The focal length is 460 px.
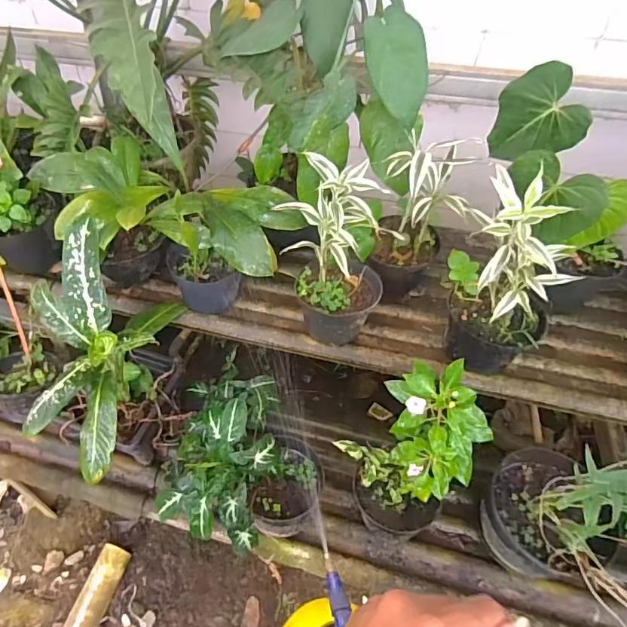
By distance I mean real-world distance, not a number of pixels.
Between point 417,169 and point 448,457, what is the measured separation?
0.498 metres

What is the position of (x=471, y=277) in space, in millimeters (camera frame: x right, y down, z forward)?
(303, -72, 947)

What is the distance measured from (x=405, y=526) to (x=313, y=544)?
7.96 inches

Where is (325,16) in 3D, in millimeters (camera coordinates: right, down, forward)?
(19, -583, 905)

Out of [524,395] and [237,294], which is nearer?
[524,395]

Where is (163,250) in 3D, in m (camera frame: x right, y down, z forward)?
(-0.359, -0.150, 1.060)

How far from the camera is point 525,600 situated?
1024 mm

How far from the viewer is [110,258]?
3.319ft

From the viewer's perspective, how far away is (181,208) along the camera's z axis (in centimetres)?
90.4

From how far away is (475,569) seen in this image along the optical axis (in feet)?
3.422

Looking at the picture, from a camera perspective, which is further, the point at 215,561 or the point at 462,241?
the point at 215,561

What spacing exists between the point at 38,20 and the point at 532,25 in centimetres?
162.8

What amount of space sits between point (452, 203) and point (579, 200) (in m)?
0.210

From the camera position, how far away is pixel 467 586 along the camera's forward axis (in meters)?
1.020

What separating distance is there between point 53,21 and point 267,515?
182.2 cm

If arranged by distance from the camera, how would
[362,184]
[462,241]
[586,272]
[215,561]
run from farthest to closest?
[215,561]
[462,241]
[586,272]
[362,184]

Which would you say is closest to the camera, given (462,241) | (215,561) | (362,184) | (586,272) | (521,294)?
(362,184)

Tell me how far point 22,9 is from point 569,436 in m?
2.528

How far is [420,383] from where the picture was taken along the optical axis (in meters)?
0.848

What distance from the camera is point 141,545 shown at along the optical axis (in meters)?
1.458

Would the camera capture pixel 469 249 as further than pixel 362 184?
Yes

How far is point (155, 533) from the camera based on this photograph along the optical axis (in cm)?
148.8

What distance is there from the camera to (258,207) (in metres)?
0.939
